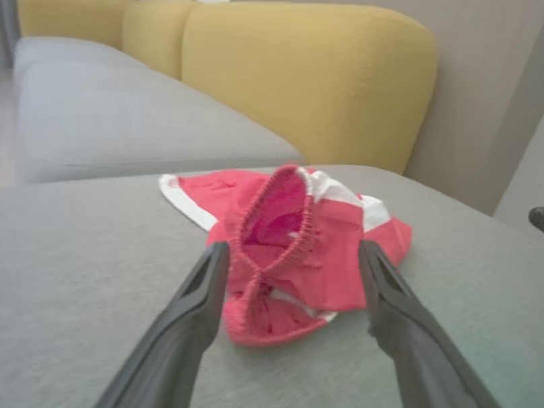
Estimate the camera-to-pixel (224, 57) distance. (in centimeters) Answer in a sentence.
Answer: The camera is separated from pixel (224, 57) by 122.2 cm.
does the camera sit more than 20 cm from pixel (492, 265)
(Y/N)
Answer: Y
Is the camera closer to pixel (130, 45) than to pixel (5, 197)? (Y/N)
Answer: N
